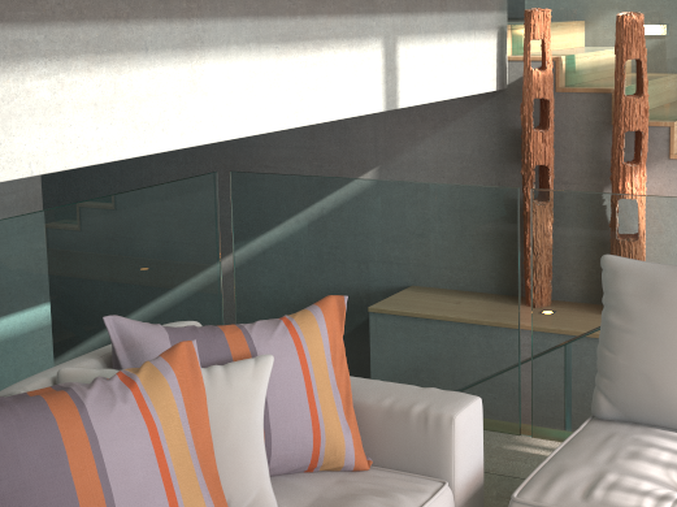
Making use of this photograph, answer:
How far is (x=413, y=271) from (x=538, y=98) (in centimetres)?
196

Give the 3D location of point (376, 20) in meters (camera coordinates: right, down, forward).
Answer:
(0.17, -1.03, 5.02)

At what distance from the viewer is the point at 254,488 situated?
116 inches

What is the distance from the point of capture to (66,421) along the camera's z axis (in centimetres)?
257

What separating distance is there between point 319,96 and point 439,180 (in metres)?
2.19

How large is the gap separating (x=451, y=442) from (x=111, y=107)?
148cm

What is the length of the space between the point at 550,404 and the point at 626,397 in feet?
3.20

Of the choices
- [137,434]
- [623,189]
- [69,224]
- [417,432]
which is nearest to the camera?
[137,434]

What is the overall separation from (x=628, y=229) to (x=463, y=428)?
4.33 ft

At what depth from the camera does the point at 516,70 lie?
6.36 m

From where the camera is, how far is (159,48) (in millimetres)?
3783

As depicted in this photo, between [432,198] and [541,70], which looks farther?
[541,70]

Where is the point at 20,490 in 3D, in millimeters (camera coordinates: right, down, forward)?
(-660, 491, 2487)

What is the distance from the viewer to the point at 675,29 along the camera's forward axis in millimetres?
5943

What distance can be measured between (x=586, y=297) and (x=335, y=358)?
1.39 m

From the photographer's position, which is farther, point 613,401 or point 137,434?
point 613,401

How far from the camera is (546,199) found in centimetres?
426

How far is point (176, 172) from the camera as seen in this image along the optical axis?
7.72m

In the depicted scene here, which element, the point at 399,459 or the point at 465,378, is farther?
the point at 465,378

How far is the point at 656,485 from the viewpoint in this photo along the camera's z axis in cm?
305

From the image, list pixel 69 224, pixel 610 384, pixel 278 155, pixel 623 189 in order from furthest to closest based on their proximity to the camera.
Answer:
pixel 278 155
pixel 623 189
pixel 69 224
pixel 610 384

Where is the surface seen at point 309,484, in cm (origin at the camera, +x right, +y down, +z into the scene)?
(-7, 61, 313)

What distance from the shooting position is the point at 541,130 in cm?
617
